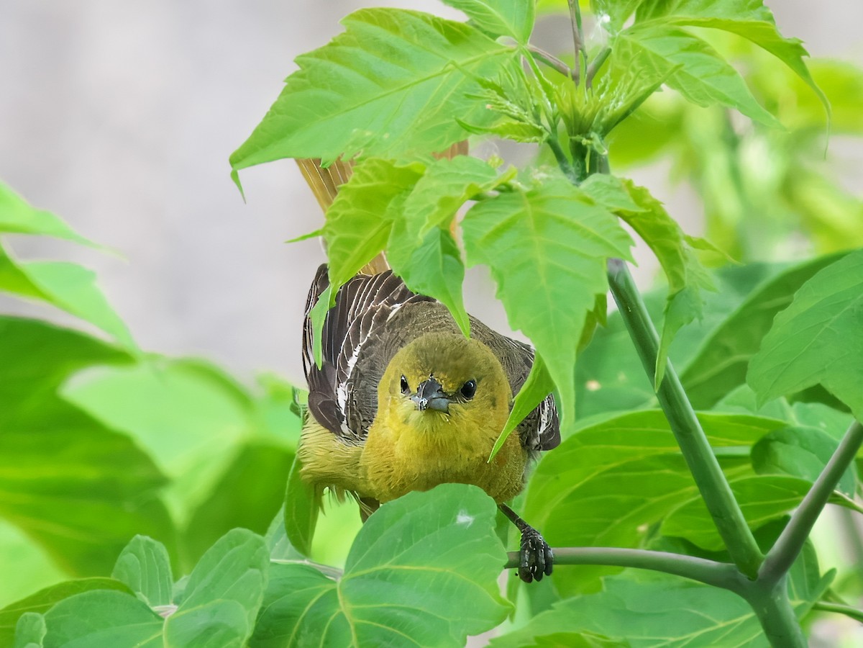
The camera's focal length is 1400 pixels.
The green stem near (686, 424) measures 5mm across.
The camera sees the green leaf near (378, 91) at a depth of 254mm.
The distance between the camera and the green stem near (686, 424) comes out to 268mm.
